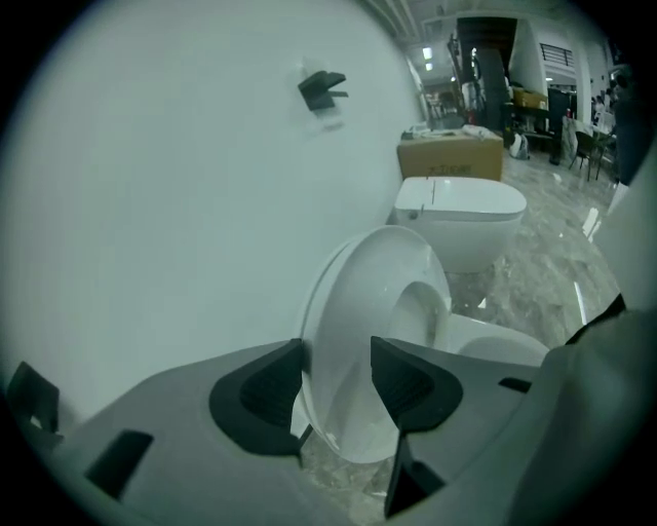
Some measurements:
camera to the point at (284,236) distance pls
Use centimeters. Round it. Return JSON.

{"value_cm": 40}

Which is farther away in this picture, the point at (455,226) or the point at (259,200)? Return JSON.

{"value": "point at (455,226)"}

Is the distance from the camera to the point at (304,145) greater than the distance to the point at (400,174)? Return JSON.

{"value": false}

How far back from the lens is the point at (407,141) in centimeters? Round it. Return JSON.

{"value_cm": 102}

What depth does the camera see the point at (282,261) at in centimeters? Round it. Return JSON.

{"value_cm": 41}

